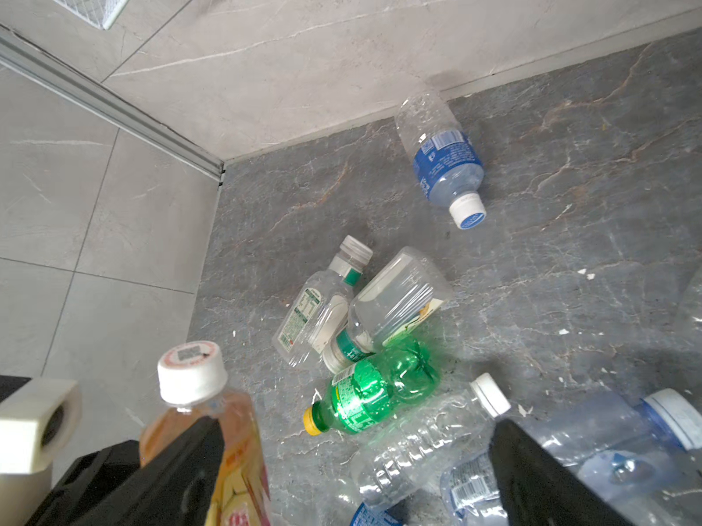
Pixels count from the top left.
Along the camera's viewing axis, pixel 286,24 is 0.359 meters out.
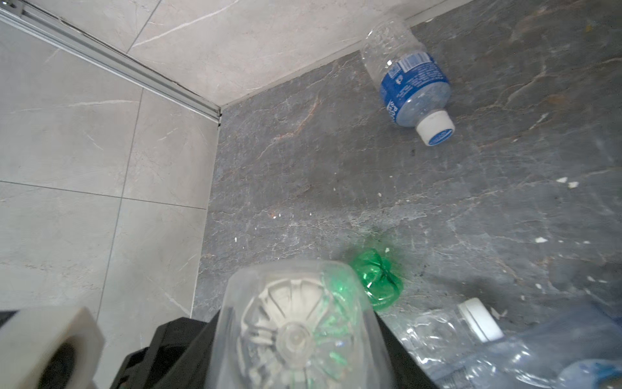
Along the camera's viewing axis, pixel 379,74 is 0.268 meters out.
